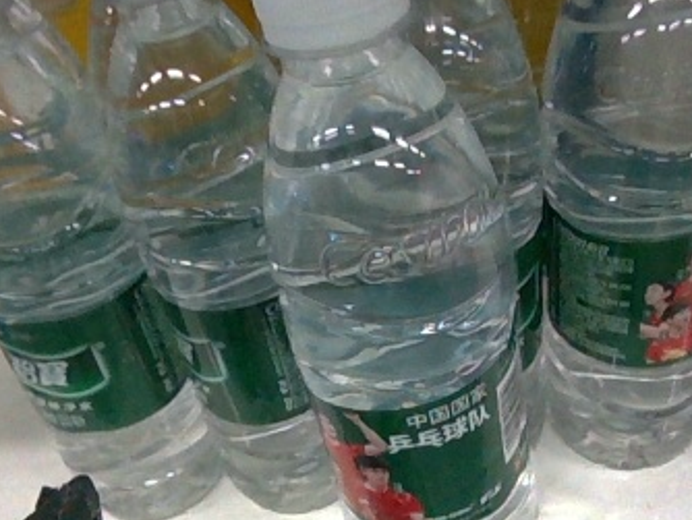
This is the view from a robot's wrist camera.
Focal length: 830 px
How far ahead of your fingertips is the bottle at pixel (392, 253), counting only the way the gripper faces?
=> 9.0 cm
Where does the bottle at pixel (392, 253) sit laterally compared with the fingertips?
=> 0.3 cm to the left
